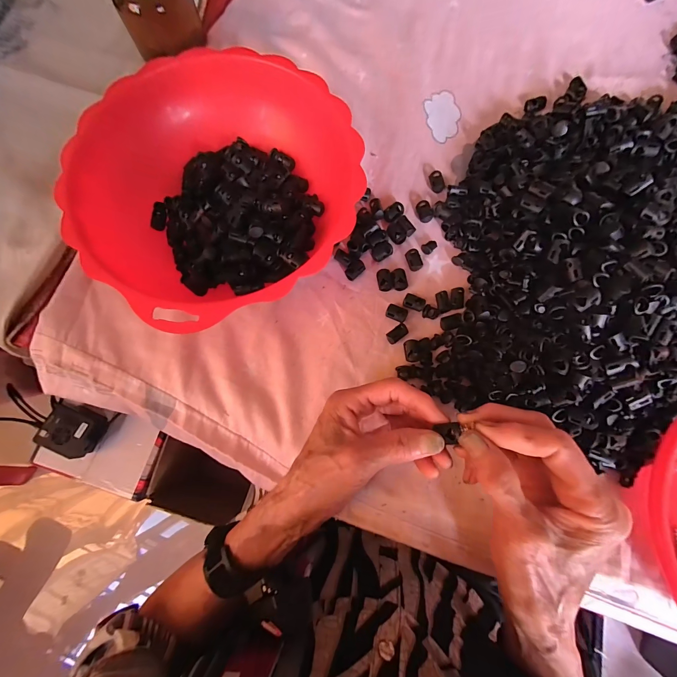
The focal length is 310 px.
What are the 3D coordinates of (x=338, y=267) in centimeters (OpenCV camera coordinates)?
(0.0, -7.0, 31.4)

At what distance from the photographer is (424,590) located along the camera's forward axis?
0.32 meters

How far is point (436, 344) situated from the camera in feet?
0.95

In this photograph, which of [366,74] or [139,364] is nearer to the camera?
[139,364]

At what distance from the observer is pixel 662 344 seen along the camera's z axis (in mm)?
238

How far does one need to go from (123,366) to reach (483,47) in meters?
0.53

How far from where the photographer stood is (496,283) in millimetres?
284

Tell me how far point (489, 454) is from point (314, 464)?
0.11 m

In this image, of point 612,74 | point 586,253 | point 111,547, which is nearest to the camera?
point 586,253

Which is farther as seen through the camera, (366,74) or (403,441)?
(366,74)

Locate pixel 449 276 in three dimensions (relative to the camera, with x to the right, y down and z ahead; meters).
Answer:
(0.109, -0.061, 0.309)

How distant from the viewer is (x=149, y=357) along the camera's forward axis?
295mm

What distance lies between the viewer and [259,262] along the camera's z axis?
27.7 cm

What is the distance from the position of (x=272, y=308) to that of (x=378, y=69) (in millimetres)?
310

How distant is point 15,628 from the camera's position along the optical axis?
3.337 ft

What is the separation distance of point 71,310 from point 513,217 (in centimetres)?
42.5

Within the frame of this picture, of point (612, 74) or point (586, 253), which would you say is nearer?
point (586, 253)

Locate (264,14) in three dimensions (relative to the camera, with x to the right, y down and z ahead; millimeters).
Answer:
(-89, -389, 384)

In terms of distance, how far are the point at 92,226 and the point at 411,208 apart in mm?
290

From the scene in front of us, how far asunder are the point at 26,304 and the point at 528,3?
2.180 ft

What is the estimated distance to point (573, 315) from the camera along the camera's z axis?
24.7cm

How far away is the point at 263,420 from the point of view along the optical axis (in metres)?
0.28

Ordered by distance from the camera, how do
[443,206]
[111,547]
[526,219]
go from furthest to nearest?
[111,547], [443,206], [526,219]
